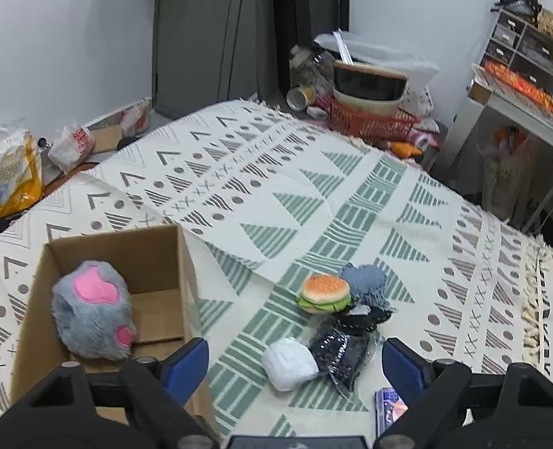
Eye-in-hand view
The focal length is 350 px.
range to the surface at x=117, y=390 (mm) ... 81
the surface at x=478, y=3/the surface at x=531, y=325 closer to camera ... surface at x=531, y=325
range to the surface at x=169, y=249 (mm) ... 340
range to the surface at x=13, y=217 (mm) ... 987
